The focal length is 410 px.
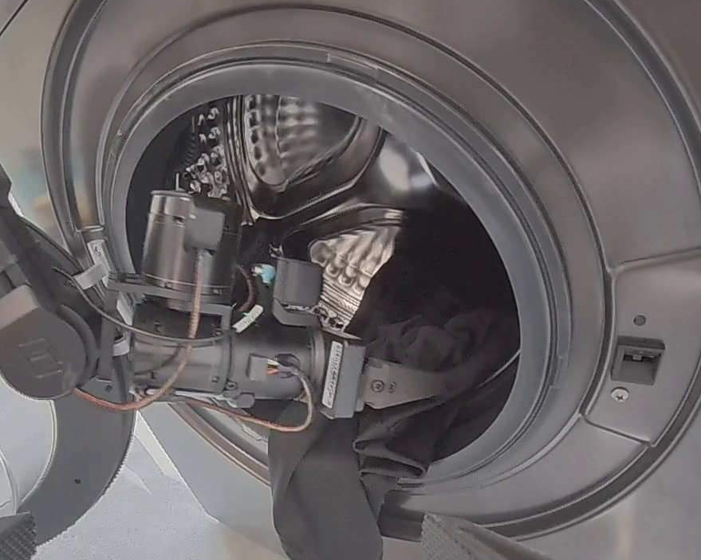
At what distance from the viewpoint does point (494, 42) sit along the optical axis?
0.140 m

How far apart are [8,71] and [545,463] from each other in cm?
45.5

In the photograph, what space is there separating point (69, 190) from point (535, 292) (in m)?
0.331

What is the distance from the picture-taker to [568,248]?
6.78 inches

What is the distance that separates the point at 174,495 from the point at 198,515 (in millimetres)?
81

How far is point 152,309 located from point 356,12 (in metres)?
0.181

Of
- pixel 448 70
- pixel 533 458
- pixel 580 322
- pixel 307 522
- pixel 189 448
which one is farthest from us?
pixel 189 448

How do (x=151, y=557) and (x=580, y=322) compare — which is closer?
(x=580, y=322)

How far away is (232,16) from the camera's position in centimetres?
16.6

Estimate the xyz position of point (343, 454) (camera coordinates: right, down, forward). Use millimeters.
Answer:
(-1, 141, 326)

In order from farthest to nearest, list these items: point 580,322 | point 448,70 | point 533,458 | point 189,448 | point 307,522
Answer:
point 189,448 → point 307,522 → point 533,458 → point 580,322 → point 448,70

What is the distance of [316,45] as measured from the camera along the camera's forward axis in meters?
0.162

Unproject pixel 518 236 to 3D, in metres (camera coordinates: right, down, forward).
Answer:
(0.070, -0.018, 0.176)

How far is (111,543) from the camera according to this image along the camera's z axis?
57.3 cm

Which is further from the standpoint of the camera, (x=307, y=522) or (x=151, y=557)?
(x=151, y=557)

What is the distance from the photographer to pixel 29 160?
0.907 ft

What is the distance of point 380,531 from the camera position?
0.351 metres

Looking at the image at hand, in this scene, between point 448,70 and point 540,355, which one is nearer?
point 448,70

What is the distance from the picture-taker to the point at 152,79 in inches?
7.84

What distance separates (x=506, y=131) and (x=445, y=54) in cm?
3.6

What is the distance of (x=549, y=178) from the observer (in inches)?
6.35

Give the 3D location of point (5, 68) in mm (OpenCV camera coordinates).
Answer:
(-244, -171, 222)

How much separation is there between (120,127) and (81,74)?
0.142 ft
